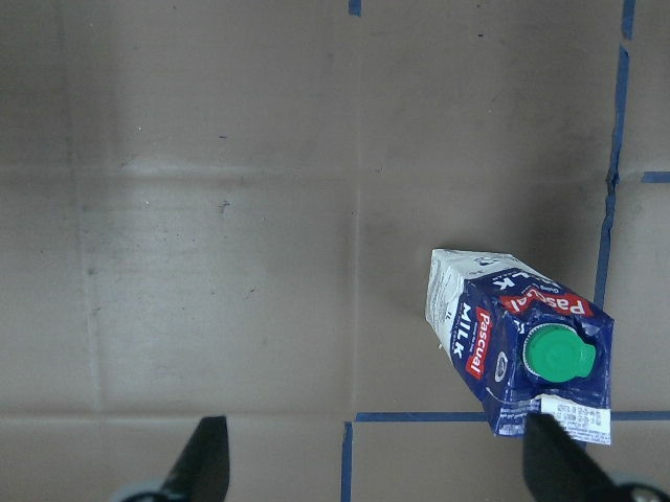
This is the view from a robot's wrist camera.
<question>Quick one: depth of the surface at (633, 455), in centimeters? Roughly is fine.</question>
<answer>Its depth is about 50 centimeters.</answer>
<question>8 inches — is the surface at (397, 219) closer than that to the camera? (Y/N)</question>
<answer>N</answer>
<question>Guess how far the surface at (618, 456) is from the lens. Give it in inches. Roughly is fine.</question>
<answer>Looks like 20 inches.</answer>
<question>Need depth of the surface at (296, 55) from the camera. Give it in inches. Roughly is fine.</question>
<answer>Around 17 inches.</answer>
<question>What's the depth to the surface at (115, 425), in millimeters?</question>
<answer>The surface at (115, 425) sits about 482 millimeters away.</answer>
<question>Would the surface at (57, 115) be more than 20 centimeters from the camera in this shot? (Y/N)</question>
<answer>Y</answer>
